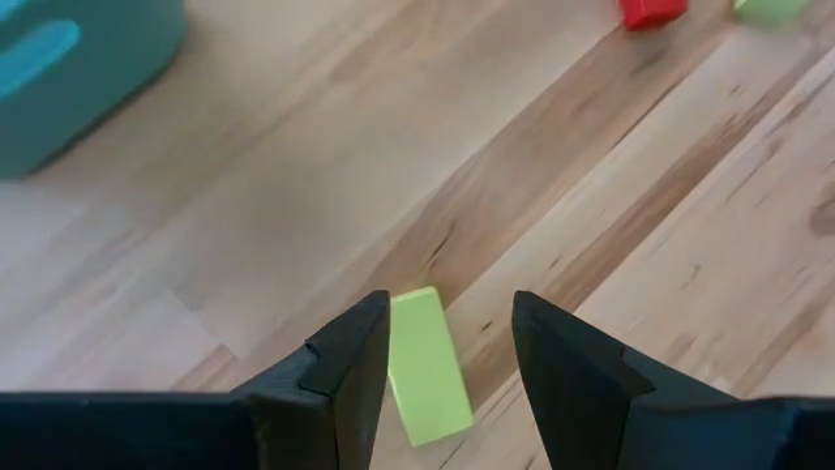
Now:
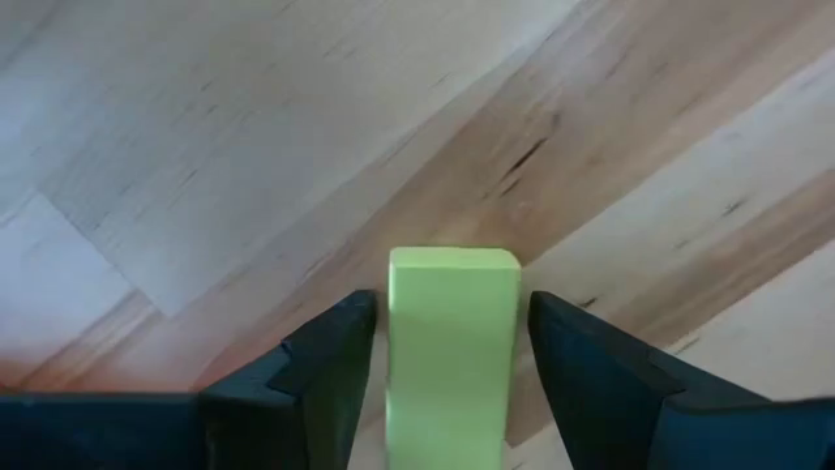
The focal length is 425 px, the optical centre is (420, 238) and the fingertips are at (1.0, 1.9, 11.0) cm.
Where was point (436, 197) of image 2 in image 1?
[395, 273]
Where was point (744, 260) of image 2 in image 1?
[566, 293]
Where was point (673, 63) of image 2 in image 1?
[520, 178]
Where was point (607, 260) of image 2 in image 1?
[492, 300]
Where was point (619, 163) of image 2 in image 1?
[492, 243]
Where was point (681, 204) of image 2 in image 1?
[527, 263]
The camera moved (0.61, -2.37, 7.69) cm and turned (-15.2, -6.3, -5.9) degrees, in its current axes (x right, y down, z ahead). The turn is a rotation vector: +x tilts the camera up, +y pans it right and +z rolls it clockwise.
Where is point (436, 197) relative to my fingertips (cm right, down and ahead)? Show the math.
In image 1: (395, 273)
Lens distortion: small
With the camera's turn undone = (395, 273) rotated by (15.2, 6.3, 5.9) degrees = (444, 159)
Parallax in y = 159 - 197 = -38 px
Pixels from centre = 159 - 238 = -79 px
Depth = (focal length * move down - pixels from centre * move ahead) / parallax = (425 * (-2.37) - (-79) * 7.69) / (-38) = (-1007.25 - (-607.51)) / (-38) = -399.74 / (-38) = 10.5 cm
Right of the camera = (x - centre x) * depth / focal length = (436 - 420) * 10.5 / 425 = 0.4 cm
Down from the camera = (y - centre y) * depth / focal length = (197 - 238) * 10.5 / 425 = -1.0 cm
Offset = (right, down, depth) - fingertips = (0.4, -1.0, 10.5) - (1.0, 1.9, 11.0) = (-0.6, -2.9, -0.5) cm
Is that point where the fingertips would close? no
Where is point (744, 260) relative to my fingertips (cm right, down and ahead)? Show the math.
In image 1: (566, 293)
Lens distortion: small
With the camera's turn undone = (566, 293) rotated by (15.2, 6.3, 5.9) degrees = (619, 198)
Parallax in x = 619 - 744 = -125 px
Pixels from centre = 619 - 420 = 199 px
Depth = (focal length * move right - pixels from centre * move ahead) / parallax = (425 * 0.61 - 199 * 7.69) / (-125) = (259.25 - 1530.31) / (-125) = -1271.06 / (-125) = 10.2 cm
Right of the camera = (x - centre x) * depth / focal length = (744 - 420) * 10.2 / 425 = 7.8 cm
Down from the camera = (y - centre y) * depth / focal length = (260 - 238) * 10.2 / 425 = 0.5 cm
Offset = (right, down, depth) - fingertips = (7.8, 0.5, 10.2) - (1.0, 1.9, 11.0) = (6.8, -1.4, -0.8) cm
Is that point where the fingertips would close? no
